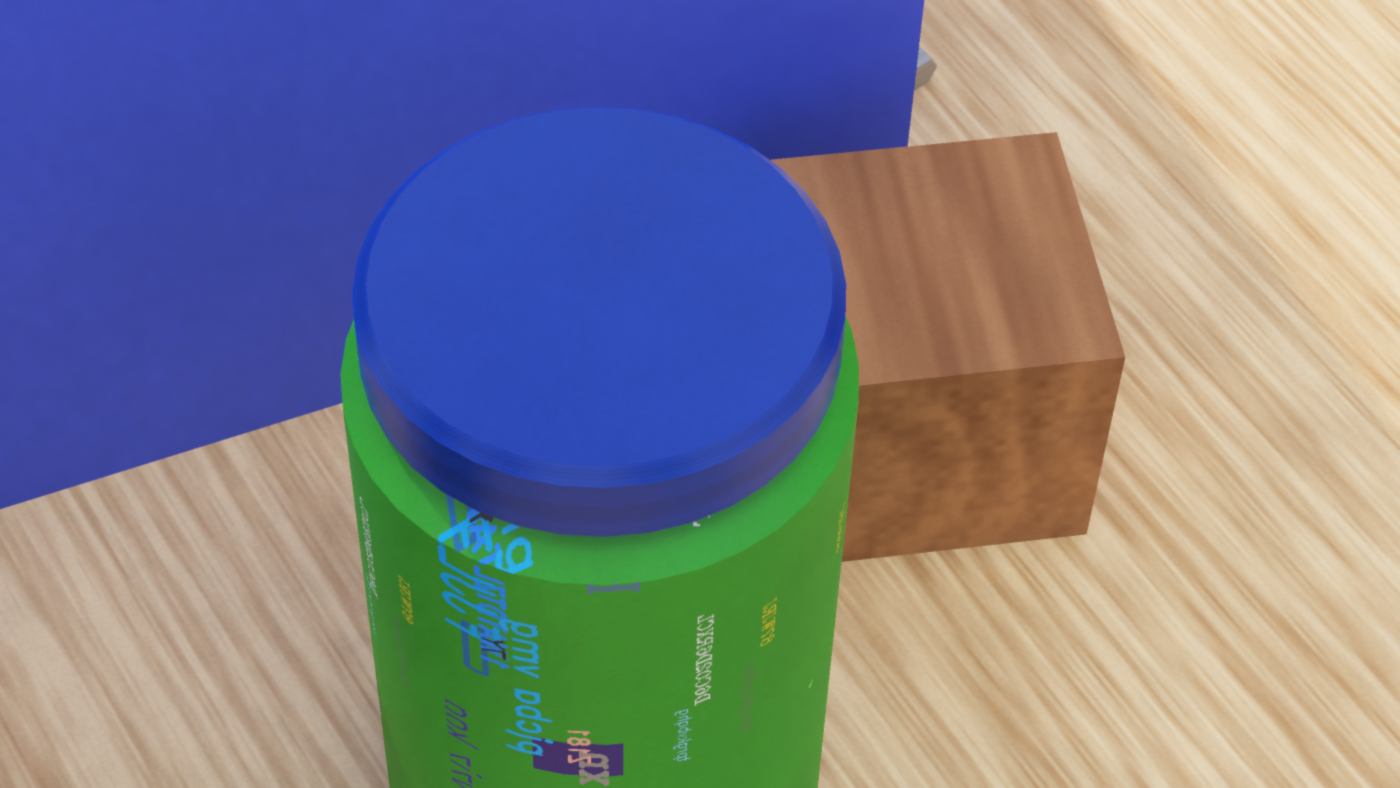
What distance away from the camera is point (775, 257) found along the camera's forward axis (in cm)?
39.9

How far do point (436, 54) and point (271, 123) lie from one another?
0.03 meters

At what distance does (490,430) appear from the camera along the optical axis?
380 millimetres

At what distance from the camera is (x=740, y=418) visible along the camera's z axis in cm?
38.2

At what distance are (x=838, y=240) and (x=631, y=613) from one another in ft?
0.48

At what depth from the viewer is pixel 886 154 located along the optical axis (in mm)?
540

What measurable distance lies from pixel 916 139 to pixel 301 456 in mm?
149

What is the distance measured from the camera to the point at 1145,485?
56.2 cm

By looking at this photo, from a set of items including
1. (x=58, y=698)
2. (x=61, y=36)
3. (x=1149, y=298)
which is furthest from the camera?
(x=1149, y=298)

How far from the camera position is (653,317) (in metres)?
0.39

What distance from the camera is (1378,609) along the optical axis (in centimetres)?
54.5

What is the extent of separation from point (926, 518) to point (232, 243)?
0.14 metres

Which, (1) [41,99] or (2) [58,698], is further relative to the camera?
(2) [58,698]

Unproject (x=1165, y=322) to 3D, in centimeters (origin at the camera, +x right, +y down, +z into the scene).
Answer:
(9.3, -1.4, 58.7)

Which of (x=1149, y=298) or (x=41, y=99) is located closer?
(x=41, y=99)

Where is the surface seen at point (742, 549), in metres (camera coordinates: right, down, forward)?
(0.006, 0.021, 0.393)

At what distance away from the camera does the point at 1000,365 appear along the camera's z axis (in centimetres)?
51.0
